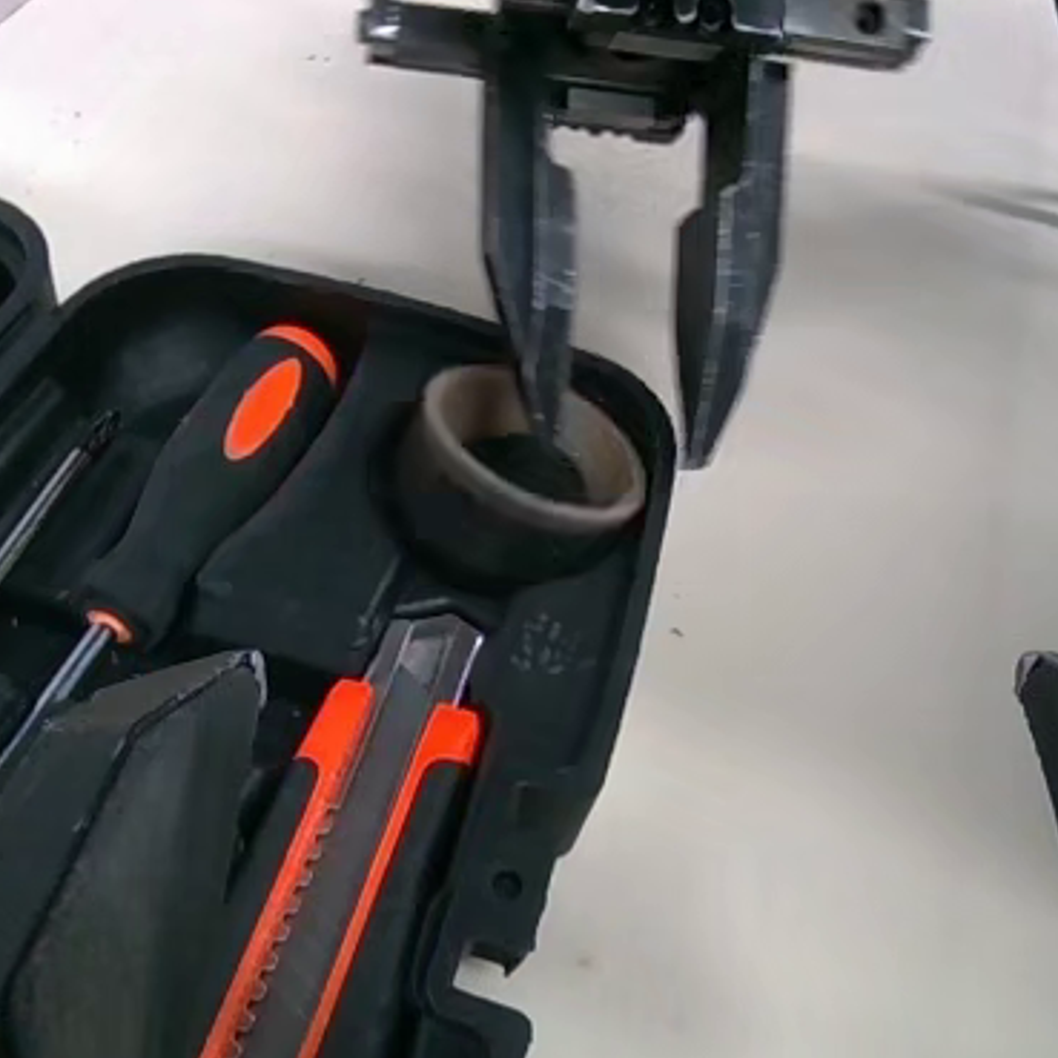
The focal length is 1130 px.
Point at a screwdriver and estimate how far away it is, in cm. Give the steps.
Position in the image: (250, 428)
Opposite edges: (84, 583), (157, 638)
Size in pixels = √((157 − 84)² + (638 − 583)²) = 91 px
True size ≈ 1.7 cm
Distance from the camera = focal length × true size / size in pixels = 1130 × 1.7 / 91 = 21.1 cm
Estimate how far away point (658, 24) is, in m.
0.20
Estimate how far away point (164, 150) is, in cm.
32.5
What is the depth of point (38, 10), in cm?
36.8
